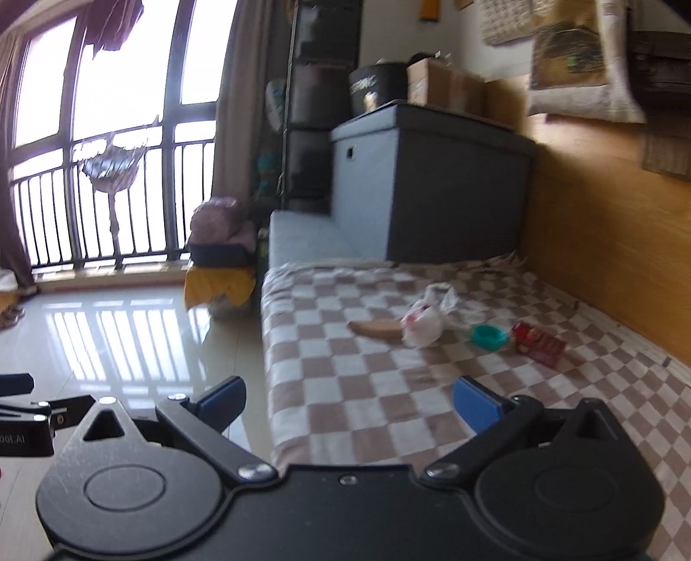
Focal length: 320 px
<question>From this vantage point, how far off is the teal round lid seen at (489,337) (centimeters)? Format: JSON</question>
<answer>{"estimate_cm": 44.8}</answer>
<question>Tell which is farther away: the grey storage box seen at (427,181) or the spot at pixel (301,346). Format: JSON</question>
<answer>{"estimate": "grey storage box seen at (427,181)"}</answer>
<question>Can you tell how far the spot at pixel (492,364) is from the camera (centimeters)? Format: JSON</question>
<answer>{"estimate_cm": 39.4}</answer>
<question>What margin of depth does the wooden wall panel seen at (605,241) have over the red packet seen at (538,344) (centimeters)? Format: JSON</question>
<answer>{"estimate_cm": 8.0}</answer>
